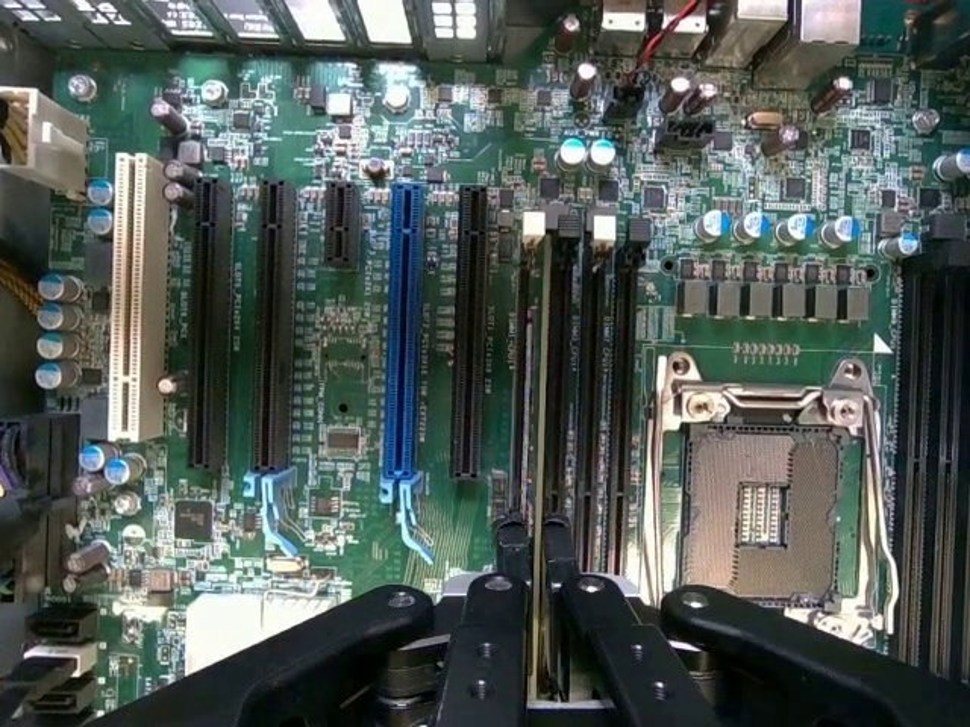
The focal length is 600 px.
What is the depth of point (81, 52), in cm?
18.9
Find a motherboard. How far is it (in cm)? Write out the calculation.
Position in the image: (396, 306)
Edge pixels: (38, 384), (899, 317)
Span in pixels = sqrt((899 - 38)**2 + (384 - 317)**2) = 864 px
Actual span ~ 27.4 cm
Distance from the camera = focal length * actual span / span in pixels = 600 * 27.4 / 864 = 19.0 cm
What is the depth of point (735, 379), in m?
0.192
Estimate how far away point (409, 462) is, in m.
0.182
